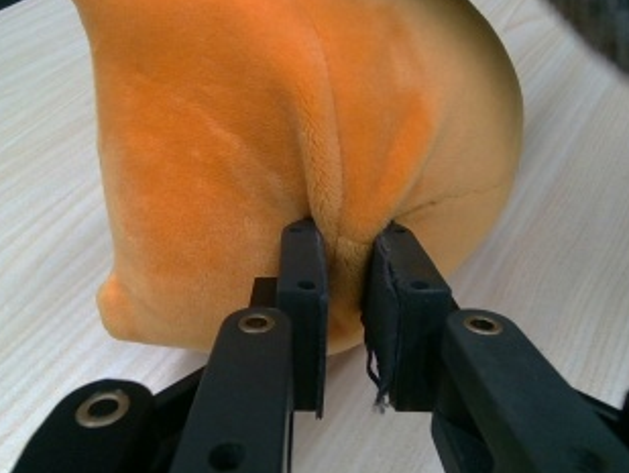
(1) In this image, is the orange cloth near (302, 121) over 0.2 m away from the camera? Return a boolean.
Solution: False
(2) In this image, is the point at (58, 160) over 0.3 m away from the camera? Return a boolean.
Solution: False
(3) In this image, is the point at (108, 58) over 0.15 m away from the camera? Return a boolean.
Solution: False
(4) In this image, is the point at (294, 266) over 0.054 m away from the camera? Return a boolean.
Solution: True
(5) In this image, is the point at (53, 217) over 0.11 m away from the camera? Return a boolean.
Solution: True
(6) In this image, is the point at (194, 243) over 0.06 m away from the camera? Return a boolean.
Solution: True
